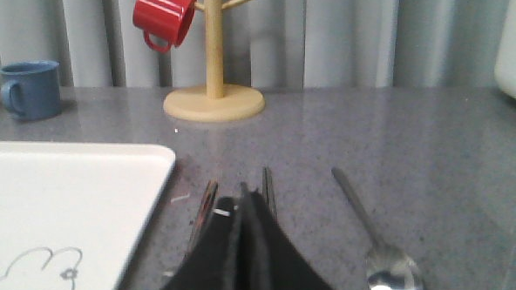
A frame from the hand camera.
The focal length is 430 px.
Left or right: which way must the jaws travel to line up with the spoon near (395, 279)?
right
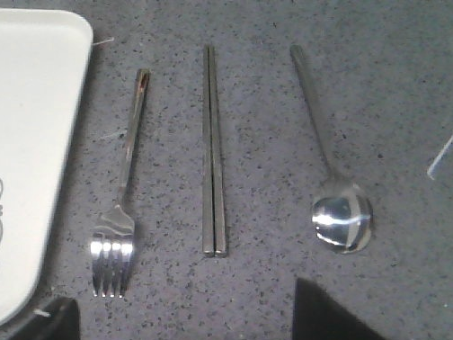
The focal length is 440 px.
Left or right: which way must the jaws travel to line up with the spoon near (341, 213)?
right
